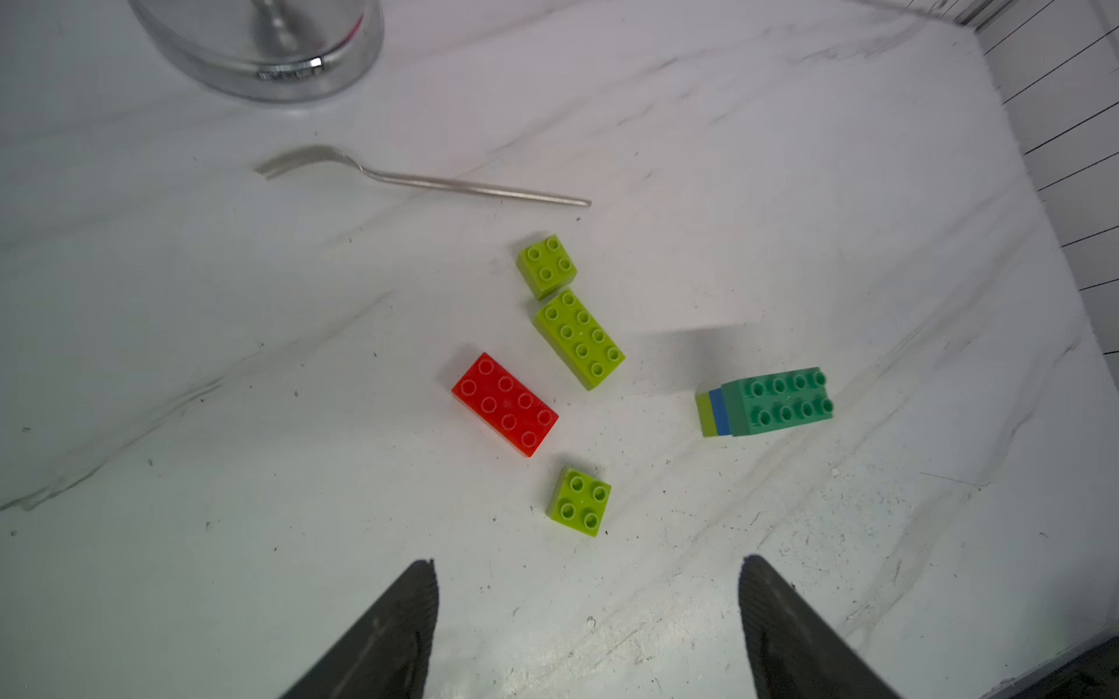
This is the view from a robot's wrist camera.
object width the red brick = 3.2 cm
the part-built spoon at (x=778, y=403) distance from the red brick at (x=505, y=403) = 17.4 cm
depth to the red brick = 25.3 cm
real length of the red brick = 6.4 cm
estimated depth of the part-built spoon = 24.9 cm
